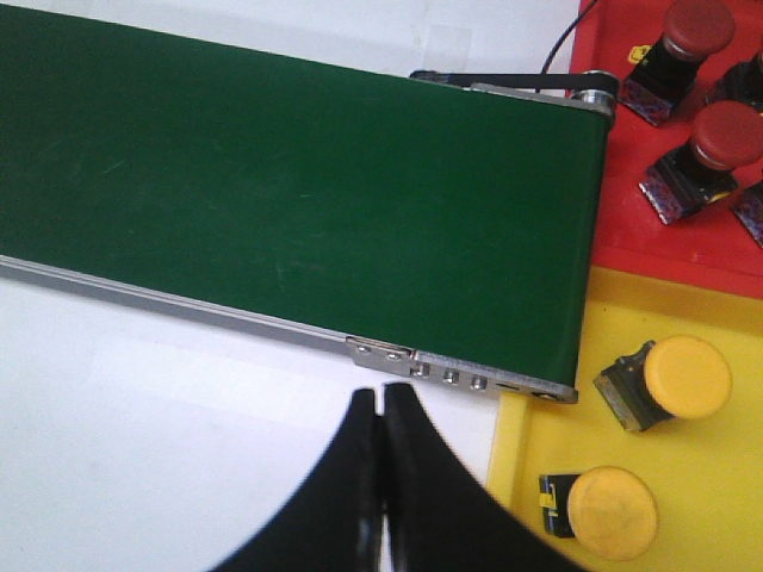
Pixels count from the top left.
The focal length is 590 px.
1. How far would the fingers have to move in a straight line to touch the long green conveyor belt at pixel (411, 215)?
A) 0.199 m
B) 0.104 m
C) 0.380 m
A) 0.199 m
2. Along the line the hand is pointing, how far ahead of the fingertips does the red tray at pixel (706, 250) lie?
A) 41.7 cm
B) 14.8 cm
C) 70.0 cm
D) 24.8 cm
D) 24.8 cm
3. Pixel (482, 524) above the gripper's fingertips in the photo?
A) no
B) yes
A) no
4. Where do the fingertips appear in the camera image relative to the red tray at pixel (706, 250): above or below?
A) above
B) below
B) below
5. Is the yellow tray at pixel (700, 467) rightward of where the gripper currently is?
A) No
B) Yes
B) Yes
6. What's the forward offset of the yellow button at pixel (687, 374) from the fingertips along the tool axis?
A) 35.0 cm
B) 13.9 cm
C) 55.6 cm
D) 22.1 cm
B) 13.9 cm
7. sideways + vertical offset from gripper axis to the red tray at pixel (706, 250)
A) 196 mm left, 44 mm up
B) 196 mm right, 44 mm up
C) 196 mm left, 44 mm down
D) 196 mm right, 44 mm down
D) 196 mm right, 44 mm down
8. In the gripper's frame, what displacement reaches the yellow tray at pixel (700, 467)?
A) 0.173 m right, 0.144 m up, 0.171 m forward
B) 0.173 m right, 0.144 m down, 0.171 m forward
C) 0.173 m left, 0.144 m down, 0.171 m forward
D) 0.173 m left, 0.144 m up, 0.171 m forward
B) 0.173 m right, 0.144 m down, 0.171 m forward
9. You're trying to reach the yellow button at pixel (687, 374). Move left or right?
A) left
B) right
B) right
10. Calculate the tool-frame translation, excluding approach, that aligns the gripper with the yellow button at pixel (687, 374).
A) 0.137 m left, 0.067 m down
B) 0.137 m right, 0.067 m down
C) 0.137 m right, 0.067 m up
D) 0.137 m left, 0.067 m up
B) 0.137 m right, 0.067 m down
